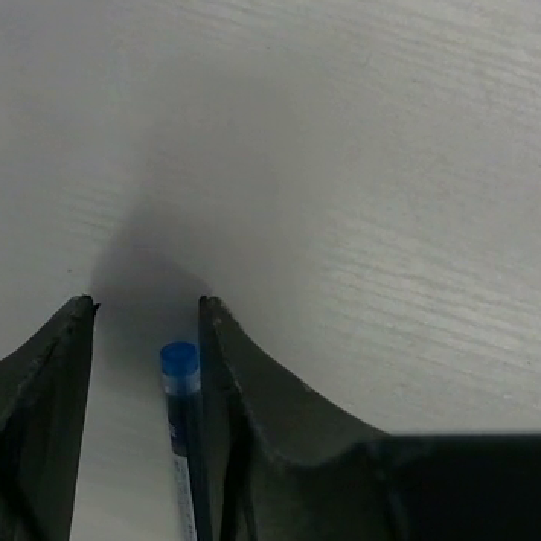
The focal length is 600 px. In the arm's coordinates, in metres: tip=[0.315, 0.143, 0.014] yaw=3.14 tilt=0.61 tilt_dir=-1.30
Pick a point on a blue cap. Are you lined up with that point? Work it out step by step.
Blue cap: pixel (180, 358)
Where the gripper would land if it went straight down: (157, 298)
Offset right in the picture ≈ 0.007 m
Offset up in the picture ≈ -0.013 m
Picture right, in the arm's axes = (cos(yaw), sin(yaw)) = (cos(3.14), sin(3.14)) = (-1.000, 0.002)
Picture up, in the arm's axes = (-sin(yaw), cos(yaw)) = (-0.002, -1.000)
Move = offset right × picture right + offset up × picture up = 0.007 × (-1.000, 0.002) + (-0.013) × (-0.002, -1.000) = (-0.007, 0.013) m
New position = tip + move = (0.315, 0.143) + (-0.007, 0.013) = (0.308, 0.156) m
Length of the move = √((-0.007)² + 0.013²) = 0.015 m
Lined up (within 0.02 m)? 0.015 < 0.02, so yes
